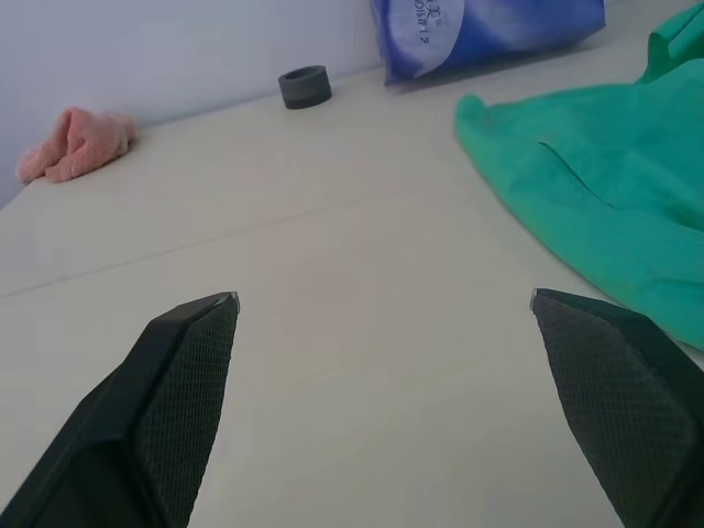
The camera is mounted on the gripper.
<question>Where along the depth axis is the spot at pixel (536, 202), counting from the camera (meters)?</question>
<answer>Roughly 0.241 meters.</answer>
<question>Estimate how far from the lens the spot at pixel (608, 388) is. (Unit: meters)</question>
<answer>Estimated at 0.073 meters.</answer>
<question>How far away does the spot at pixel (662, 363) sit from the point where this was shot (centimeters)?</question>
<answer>Somewhere near 6.4 centimeters.</answer>
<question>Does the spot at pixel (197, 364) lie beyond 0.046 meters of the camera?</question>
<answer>yep</answer>
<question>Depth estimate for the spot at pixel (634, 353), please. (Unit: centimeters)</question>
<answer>Around 6.7 centimeters.</answer>
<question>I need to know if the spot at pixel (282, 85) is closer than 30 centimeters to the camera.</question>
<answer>nope</answer>
